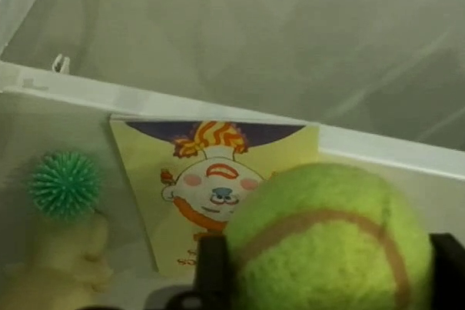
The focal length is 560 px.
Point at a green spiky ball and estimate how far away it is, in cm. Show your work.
Pixel: (66, 183)
Edge pixels: (29, 185), (100, 185)
Size in the image = 100 - 29 = 71 px
Actual size ≈ 3.6 cm
Depth = focal length × actual size / size in the image = 560 × 3.6 / 71 = 28.4 cm
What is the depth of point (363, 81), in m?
0.571
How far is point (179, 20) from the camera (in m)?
0.556
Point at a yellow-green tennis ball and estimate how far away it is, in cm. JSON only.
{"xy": [326, 237], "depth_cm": 15.0}
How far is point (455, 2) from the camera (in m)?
0.495
